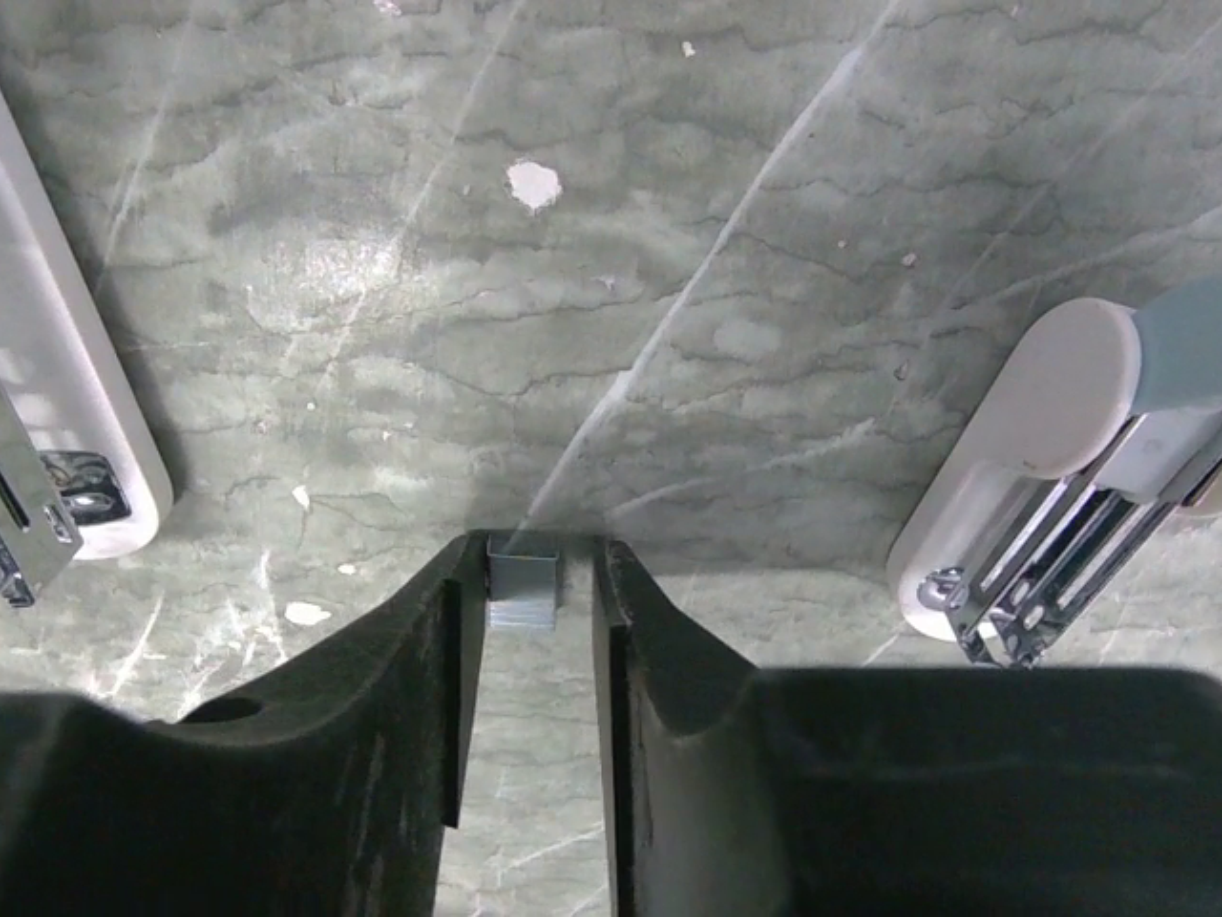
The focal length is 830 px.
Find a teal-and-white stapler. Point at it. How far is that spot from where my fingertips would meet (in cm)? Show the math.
Where the fingertips would meet: at (538, 559), depth ~ 14.9 cm
Teal-and-white stapler: at (1064, 478), depth ~ 11.8 cm
Forward = object depth - fingertip depth = 11.8 - 14.9 = -3.1 cm
Right of the fingertips ~ 7.7 cm
Down from the fingertips ~ -1.5 cm
Straight-line distance = sqrt(forward**2 + right**2 + down**2) = sqrt((-3.1)**2 + 7.7**2 + (-1.5)**2) = 8.4 cm
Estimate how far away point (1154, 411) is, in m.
0.103
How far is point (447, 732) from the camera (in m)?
0.116
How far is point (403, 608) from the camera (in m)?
0.112
